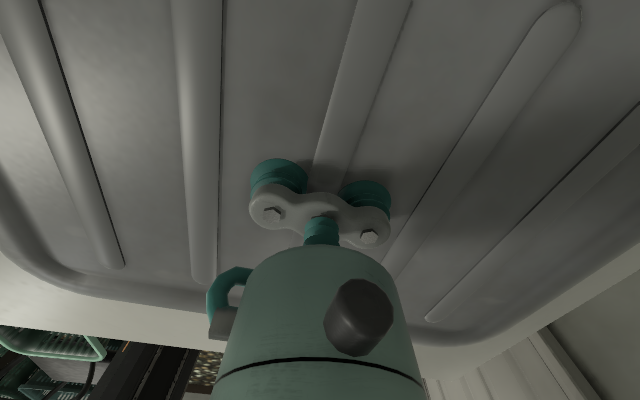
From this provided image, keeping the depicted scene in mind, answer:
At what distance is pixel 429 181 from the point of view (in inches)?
5.02

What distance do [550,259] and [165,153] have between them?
24.8 centimetres

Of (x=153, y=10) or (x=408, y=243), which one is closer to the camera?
(x=153, y=10)

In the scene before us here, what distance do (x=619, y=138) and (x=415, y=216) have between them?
0.10 metres

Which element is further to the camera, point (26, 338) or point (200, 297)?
point (26, 338)

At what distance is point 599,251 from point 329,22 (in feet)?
0.69

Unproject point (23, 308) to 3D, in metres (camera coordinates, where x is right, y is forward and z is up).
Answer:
(-0.316, 0.253, -0.116)

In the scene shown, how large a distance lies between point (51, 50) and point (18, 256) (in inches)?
6.19

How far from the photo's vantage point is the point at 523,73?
0.311ft

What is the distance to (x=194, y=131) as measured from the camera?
0.11m

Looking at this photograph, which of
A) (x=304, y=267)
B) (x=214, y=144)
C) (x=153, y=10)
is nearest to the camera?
(x=304, y=267)

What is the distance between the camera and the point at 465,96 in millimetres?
103

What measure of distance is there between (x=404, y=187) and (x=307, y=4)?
9.3 centimetres

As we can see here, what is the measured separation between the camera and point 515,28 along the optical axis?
8.9 cm

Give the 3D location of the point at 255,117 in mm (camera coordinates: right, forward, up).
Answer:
(-30, 109, 38)

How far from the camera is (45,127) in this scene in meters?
0.11

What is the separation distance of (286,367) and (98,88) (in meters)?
0.13

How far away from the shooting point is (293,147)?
0.386 ft

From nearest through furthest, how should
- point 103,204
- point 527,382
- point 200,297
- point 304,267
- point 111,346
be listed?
point 304,267, point 103,204, point 200,297, point 527,382, point 111,346

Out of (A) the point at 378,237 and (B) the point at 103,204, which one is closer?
(A) the point at 378,237

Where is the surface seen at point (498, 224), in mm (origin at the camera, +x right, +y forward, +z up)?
(109, 144, -15)

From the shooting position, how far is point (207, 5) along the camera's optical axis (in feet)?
0.28

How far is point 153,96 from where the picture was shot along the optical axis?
105mm
